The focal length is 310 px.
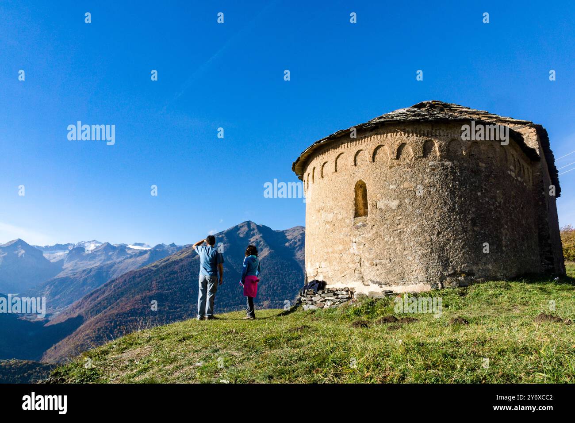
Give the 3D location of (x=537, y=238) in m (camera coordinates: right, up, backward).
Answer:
(9.07, -0.97, -11.45)

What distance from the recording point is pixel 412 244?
349 inches

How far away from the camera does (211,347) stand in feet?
17.6

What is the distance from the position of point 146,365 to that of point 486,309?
23.1 ft

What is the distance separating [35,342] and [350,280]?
96.1 meters

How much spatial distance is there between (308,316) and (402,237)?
347cm

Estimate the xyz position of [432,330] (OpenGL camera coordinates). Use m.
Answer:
(2.49, -2.04, -5.41)

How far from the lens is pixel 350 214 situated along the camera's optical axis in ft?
32.4

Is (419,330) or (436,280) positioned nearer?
(419,330)

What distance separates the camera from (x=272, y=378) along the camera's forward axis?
3.77 meters

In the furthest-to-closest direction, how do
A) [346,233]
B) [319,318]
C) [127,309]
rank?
[127,309] → [346,233] → [319,318]

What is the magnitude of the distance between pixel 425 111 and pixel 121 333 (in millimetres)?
11109

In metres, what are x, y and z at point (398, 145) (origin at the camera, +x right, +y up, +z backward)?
(3.32, 1.97, -9.43)

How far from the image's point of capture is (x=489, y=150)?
32.0 ft

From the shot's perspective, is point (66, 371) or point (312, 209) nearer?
point (66, 371)

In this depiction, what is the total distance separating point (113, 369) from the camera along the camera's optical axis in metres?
5.07

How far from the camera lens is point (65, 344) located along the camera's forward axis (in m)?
67.5

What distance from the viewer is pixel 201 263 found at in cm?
890

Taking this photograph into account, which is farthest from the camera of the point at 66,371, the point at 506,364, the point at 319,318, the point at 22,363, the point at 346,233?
the point at 22,363

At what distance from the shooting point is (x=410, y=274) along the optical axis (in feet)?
28.7

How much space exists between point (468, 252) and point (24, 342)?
10046 centimetres

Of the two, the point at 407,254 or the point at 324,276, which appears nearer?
the point at 407,254

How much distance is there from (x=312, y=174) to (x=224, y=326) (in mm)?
6376
